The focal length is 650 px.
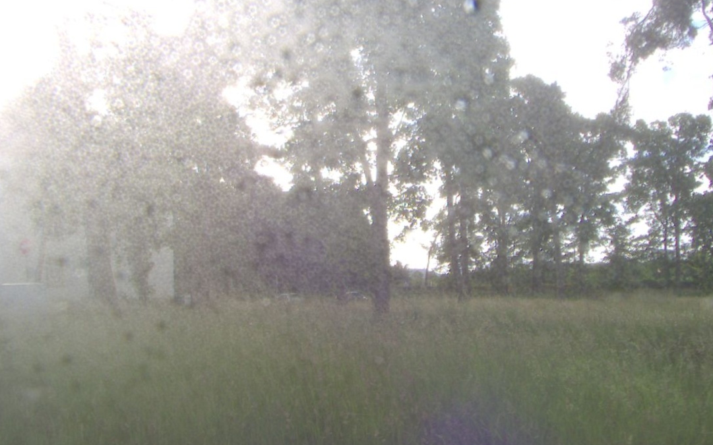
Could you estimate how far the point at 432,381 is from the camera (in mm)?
4431

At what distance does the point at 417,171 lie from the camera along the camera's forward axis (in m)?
19.9

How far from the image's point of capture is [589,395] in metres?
3.99

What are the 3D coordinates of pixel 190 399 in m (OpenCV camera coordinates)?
(-1.36, 1.40, 5.21)

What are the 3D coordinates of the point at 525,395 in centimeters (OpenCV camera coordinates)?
(106, 104, 397)

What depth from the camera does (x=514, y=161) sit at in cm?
4942

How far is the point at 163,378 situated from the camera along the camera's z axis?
16.5 ft

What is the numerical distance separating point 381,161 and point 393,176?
890mm

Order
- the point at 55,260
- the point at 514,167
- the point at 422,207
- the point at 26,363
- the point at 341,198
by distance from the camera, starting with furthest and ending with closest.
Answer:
the point at 55,260
the point at 514,167
the point at 422,207
the point at 341,198
the point at 26,363

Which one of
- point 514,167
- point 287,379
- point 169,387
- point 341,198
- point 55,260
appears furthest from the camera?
point 55,260

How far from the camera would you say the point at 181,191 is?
27002 millimetres

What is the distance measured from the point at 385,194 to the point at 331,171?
4479 mm

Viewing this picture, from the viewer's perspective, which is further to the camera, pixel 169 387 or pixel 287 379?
pixel 169 387

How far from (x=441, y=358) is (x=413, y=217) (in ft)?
55.1

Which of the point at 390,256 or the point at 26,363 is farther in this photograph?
the point at 390,256

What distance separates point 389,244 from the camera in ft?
67.3

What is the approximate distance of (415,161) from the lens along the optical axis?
23.8m

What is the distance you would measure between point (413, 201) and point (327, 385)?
1760 cm

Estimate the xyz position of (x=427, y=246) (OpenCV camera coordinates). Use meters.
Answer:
(5.64, 1.88, 51.14)

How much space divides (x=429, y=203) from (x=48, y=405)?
1700 cm

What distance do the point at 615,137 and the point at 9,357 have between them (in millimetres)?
7031

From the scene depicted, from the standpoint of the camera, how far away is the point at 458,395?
450 centimetres

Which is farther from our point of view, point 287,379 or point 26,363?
point 26,363
